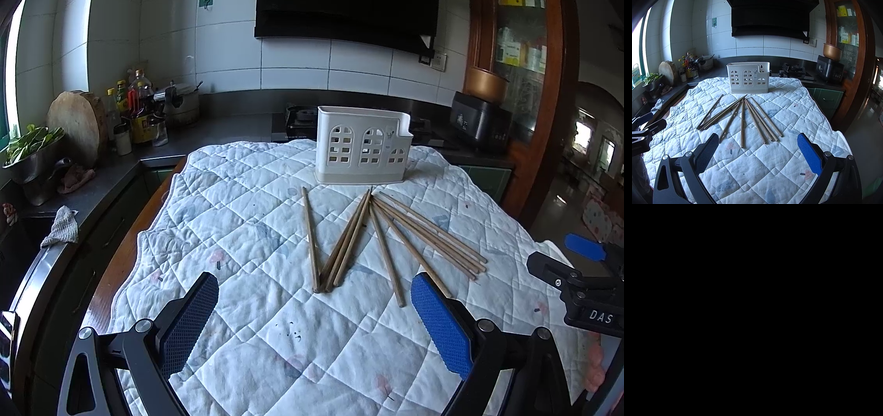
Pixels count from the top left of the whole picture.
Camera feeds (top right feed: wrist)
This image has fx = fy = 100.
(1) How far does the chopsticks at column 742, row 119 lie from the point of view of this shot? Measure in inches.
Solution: 12.2 in.
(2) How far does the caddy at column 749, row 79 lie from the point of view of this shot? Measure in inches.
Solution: 16.7 in.
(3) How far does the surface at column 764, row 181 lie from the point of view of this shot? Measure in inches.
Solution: 6.4 in.
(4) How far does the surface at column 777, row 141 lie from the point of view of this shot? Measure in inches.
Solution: 9.8 in.
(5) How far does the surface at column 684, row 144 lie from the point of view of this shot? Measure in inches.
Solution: 8.6 in.
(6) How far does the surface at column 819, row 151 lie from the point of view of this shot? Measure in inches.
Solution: 2.6 in.
